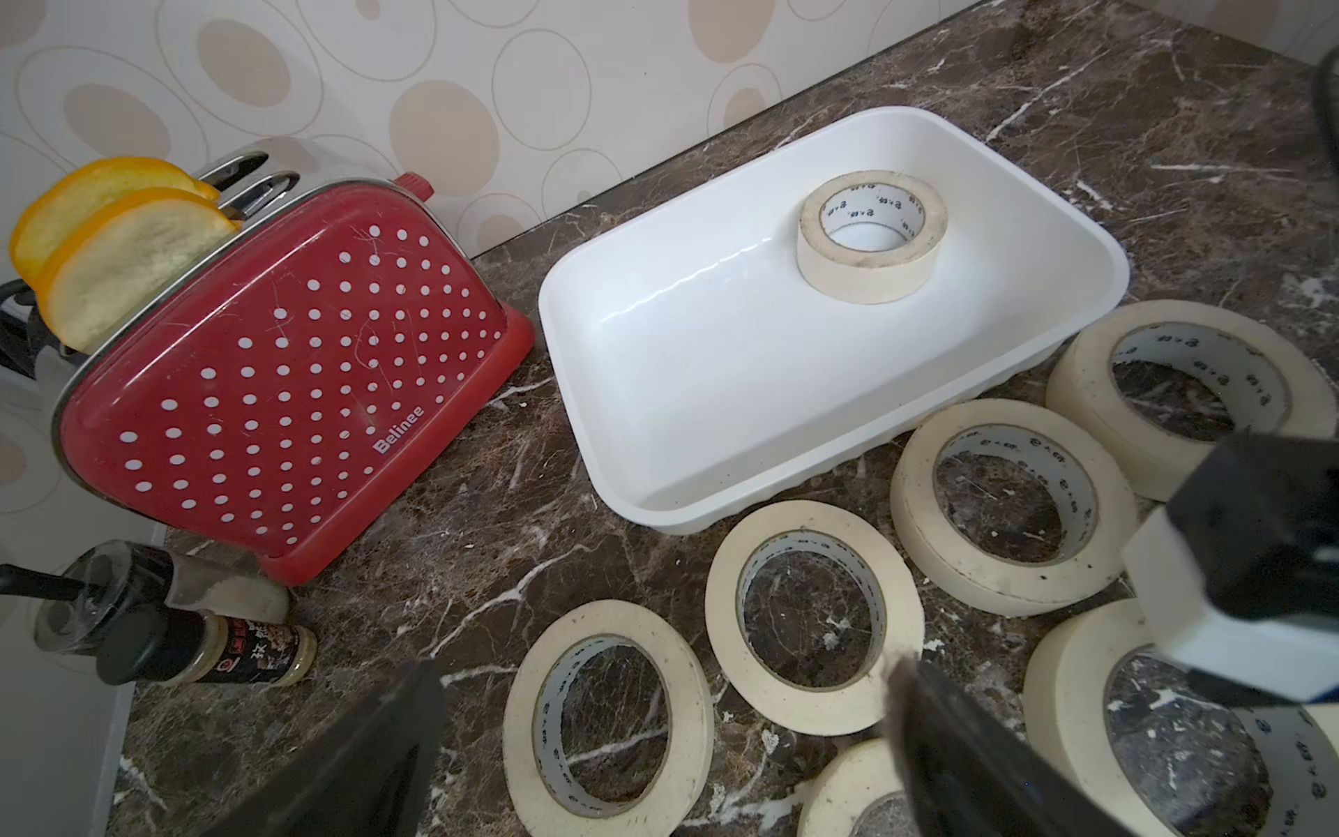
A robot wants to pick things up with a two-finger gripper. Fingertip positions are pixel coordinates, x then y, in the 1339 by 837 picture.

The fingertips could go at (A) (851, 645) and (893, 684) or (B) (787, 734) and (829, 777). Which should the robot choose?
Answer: A

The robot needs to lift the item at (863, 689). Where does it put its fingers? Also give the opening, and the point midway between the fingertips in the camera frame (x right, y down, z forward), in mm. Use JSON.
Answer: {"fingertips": [[830, 623], [920, 702]], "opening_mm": 55, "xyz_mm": [118, 128, 265]}

